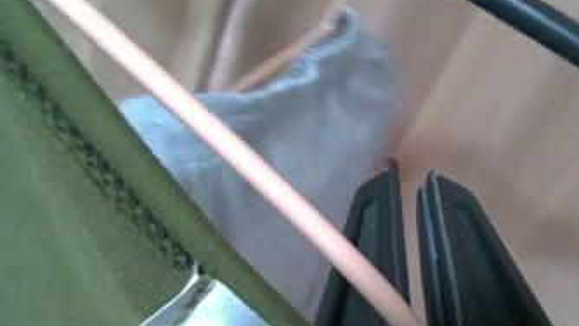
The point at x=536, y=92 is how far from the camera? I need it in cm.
About 61.0 centimeters.
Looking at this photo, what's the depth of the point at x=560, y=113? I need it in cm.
About 60.6 centimeters.
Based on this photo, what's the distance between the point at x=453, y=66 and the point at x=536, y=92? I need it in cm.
That's roughly 9.9 centimeters.
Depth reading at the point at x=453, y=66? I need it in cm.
64.4 centimeters from the camera.
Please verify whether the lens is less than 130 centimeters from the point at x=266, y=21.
Yes
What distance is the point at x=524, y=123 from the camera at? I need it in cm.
Roughly 63.2 centimeters from the viewpoint.
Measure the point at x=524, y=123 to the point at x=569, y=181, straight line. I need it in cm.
~8.9 centimeters
